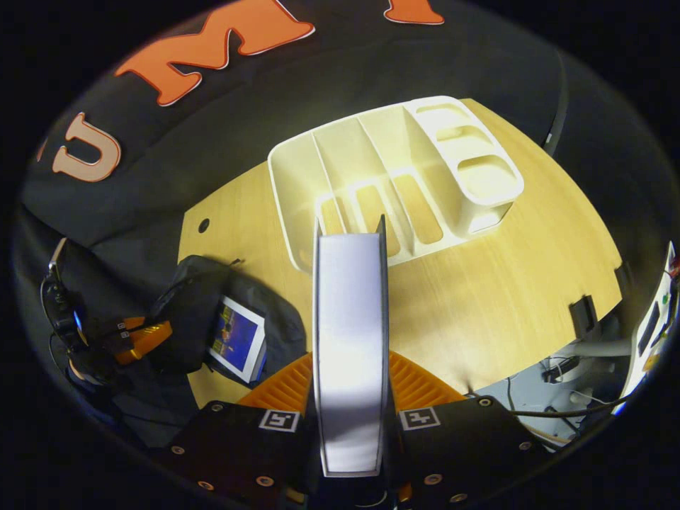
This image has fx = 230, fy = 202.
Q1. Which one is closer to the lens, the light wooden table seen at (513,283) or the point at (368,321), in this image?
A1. the point at (368,321)

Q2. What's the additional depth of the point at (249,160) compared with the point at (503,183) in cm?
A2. 35.8cm

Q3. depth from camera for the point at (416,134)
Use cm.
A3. 30.7cm

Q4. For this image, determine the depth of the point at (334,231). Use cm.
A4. 44.0cm

